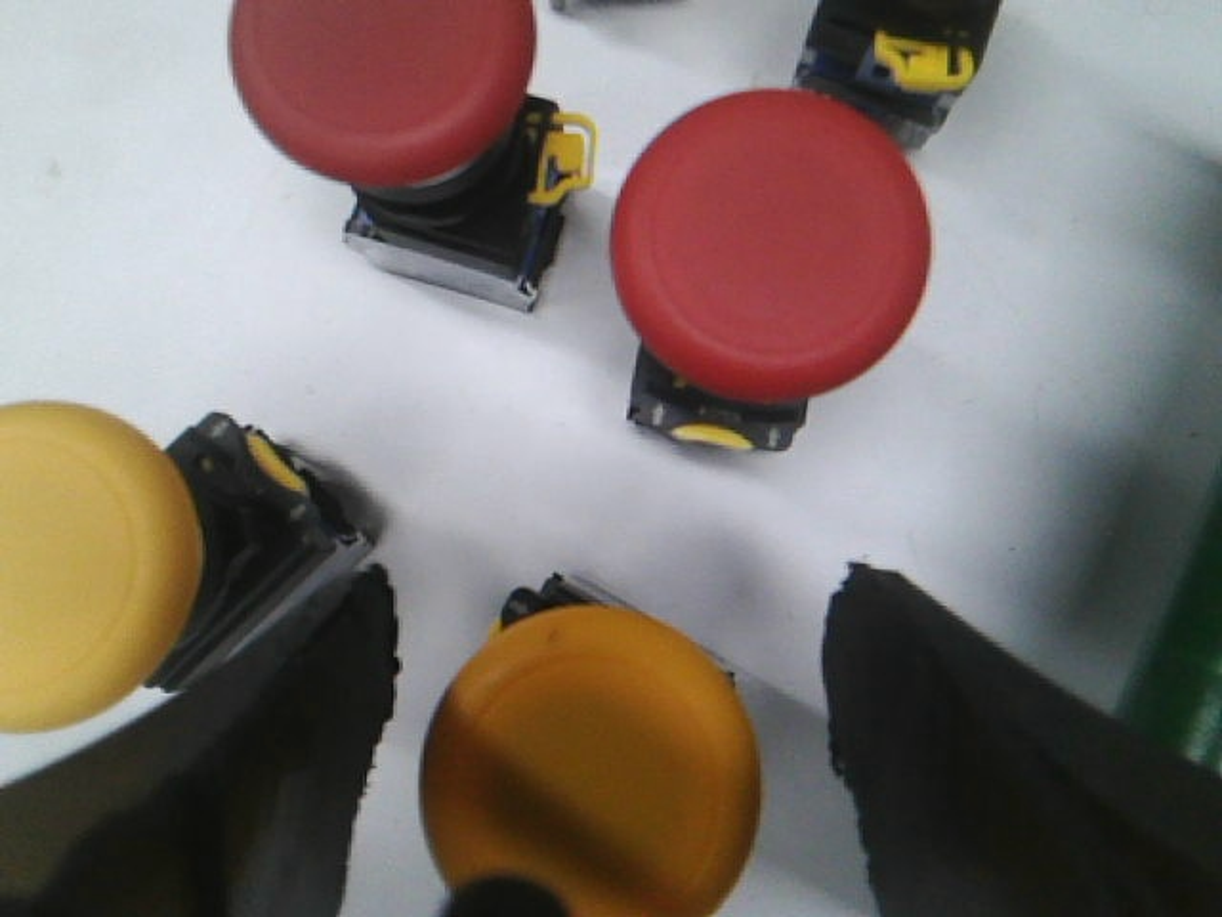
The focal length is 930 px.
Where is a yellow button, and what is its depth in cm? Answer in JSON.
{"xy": [100, 524], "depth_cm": 10.7}
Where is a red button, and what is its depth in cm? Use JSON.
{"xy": [770, 234], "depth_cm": 11.0}
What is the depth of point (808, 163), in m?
0.111
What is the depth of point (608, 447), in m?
0.183
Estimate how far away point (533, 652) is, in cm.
10.6
